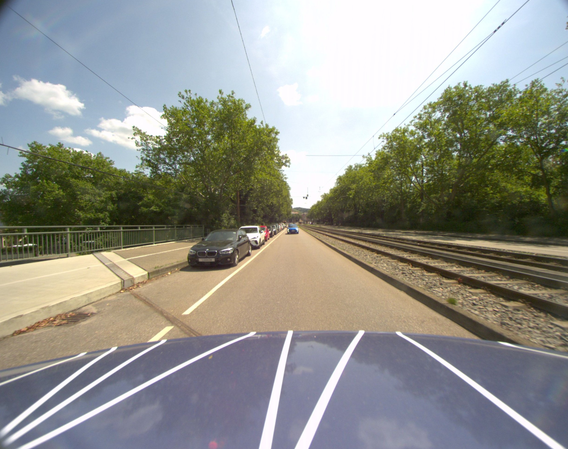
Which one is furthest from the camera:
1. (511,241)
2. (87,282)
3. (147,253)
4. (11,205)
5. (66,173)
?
(66,173)

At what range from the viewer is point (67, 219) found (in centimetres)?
3690

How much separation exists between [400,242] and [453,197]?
21.7 meters

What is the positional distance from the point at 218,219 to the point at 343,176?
45.9 metres

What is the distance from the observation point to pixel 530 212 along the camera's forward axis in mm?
19891

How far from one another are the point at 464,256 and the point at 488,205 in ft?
73.2

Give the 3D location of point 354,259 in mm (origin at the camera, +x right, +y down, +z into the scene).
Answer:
(2918, 1428, 8583)

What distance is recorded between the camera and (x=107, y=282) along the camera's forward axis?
5681mm

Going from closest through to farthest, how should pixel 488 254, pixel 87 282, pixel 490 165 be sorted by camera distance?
pixel 87 282
pixel 488 254
pixel 490 165

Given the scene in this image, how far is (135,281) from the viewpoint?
5.90 metres

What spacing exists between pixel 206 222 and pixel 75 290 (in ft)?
62.0

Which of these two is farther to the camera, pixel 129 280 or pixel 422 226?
pixel 422 226

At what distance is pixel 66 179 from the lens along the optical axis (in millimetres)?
35134

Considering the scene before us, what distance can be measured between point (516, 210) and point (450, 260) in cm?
2018

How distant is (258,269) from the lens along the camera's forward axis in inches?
310

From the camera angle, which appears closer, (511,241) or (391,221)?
(511,241)

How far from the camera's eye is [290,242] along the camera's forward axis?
18.8m

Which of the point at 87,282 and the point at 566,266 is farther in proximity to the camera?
the point at 566,266

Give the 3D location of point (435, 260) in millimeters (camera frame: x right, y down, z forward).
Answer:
(5578, 1341, 7532)

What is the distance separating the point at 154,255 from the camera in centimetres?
1047

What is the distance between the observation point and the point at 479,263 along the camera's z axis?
21.4 feet

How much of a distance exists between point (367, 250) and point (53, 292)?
10.9m

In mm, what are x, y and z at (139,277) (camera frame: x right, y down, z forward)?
(-4216, 1541, 6289)
